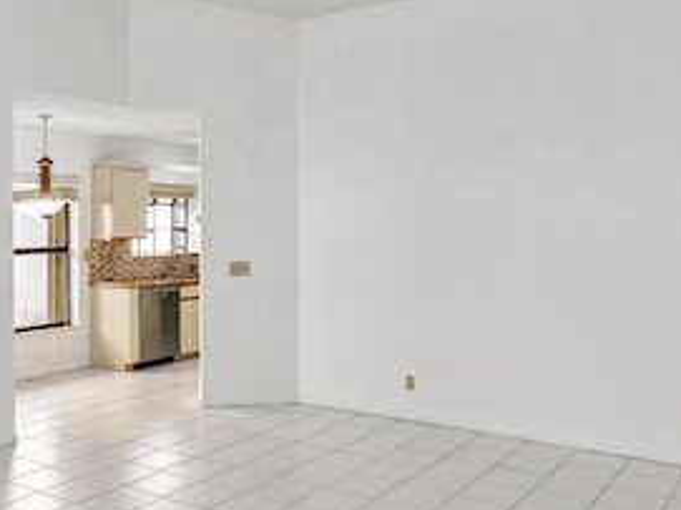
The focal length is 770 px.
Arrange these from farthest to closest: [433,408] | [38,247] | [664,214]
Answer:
[38,247], [433,408], [664,214]

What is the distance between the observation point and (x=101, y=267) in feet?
25.9

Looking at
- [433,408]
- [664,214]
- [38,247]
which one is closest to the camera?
[664,214]

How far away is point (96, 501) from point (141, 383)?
3087 mm

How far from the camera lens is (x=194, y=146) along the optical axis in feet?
29.2

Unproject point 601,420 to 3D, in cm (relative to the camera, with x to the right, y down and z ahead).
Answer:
(167, 107, 522)

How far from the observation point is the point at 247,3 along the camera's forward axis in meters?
5.98

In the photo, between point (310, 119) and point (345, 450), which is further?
point (310, 119)

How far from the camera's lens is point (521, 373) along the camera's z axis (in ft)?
18.0

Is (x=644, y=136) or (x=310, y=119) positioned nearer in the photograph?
(x=644, y=136)

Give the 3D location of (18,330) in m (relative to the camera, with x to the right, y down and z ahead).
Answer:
(-3.13, 0.73, 7.26)

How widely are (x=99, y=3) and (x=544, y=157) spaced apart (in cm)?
332

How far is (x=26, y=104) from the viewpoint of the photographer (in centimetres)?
535

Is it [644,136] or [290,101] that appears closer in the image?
[644,136]

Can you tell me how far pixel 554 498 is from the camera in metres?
4.37

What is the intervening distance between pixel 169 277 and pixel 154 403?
242 cm

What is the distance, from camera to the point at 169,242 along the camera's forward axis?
912 cm

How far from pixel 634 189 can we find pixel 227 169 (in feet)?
9.74

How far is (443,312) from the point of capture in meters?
5.79

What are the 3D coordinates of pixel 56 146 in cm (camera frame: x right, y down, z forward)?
(-280, -106, 734)

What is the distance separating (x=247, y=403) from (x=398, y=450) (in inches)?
62.8

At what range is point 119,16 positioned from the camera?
5563mm

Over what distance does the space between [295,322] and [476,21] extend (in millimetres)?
2762
